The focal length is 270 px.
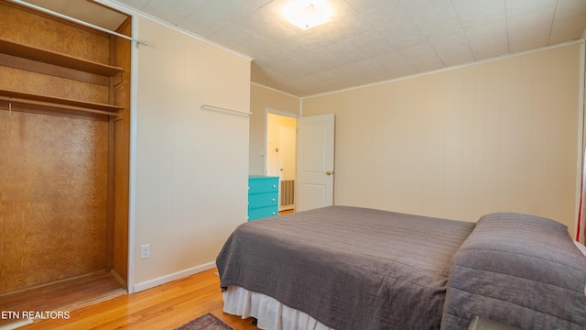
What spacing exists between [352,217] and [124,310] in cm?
185

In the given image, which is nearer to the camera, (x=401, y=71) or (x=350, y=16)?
(x=350, y=16)

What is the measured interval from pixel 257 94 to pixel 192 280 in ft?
9.33

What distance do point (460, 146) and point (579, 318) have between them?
289 cm

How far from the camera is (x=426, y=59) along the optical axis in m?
3.10

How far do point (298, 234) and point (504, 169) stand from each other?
2720mm

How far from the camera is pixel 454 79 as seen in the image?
333 cm

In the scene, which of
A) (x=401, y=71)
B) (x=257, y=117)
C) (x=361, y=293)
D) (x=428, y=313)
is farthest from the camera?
(x=257, y=117)

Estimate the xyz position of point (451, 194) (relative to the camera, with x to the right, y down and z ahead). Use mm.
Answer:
(1986, 372, 3363)

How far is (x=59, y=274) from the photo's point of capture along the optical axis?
234 centimetres

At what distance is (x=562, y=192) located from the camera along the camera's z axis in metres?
2.70

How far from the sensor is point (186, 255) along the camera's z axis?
2576mm

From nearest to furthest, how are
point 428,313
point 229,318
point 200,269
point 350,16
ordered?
point 428,313 < point 229,318 < point 350,16 < point 200,269

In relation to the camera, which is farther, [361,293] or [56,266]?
[56,266]

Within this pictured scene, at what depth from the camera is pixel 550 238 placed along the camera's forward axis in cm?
111

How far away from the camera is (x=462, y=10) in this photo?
2.12 m

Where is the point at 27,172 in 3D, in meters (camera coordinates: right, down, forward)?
(-2.13, 0.06, 2.16)

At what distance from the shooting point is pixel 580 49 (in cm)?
261

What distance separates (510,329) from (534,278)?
183mm

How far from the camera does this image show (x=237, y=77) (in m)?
2.98

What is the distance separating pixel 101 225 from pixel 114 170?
0.55 meters

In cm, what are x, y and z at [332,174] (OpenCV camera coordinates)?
(66, 16, 443)
